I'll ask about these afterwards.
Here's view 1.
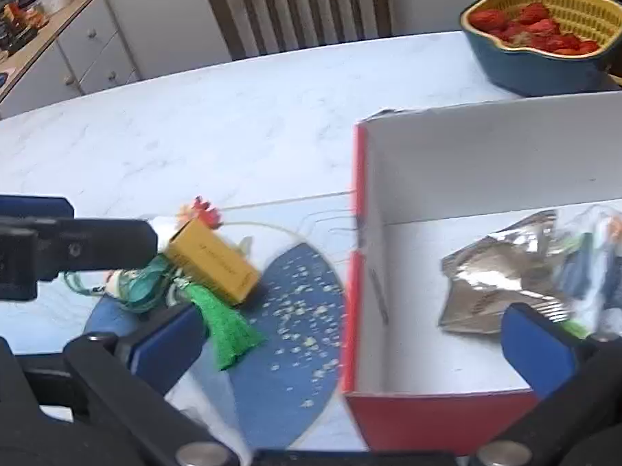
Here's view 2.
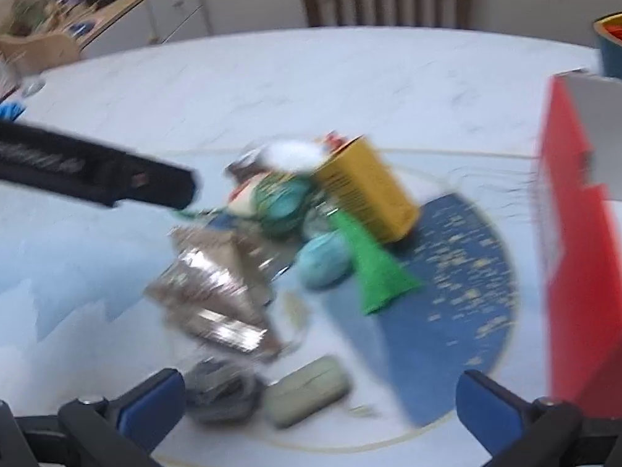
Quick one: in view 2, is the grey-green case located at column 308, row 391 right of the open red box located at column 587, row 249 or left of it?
Left
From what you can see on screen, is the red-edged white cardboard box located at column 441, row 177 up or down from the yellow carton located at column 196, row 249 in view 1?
Up
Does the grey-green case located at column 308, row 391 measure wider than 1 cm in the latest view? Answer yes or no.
Yes
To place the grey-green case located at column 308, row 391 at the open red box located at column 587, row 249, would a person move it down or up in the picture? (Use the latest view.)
Up
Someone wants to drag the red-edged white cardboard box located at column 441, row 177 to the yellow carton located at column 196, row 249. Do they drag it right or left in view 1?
Left
